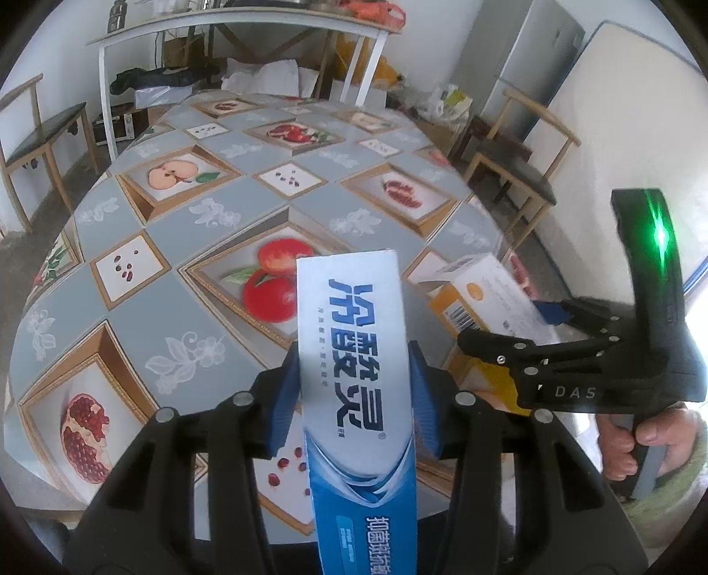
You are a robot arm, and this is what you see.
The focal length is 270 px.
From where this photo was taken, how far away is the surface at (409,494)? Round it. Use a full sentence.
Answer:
The distance from the camera to the surface at (409,494) comes out to 0.08 meters.
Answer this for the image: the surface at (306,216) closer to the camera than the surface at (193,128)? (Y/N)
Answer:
Y
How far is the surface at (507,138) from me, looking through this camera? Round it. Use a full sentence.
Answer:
From the lens, the surface at (507,138) is about 1.17 meters away.
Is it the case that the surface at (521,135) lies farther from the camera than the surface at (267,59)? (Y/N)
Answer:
Y
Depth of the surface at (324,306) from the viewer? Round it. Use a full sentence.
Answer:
The distance from the camera to the surface at (324,306) is 0.12 meters.
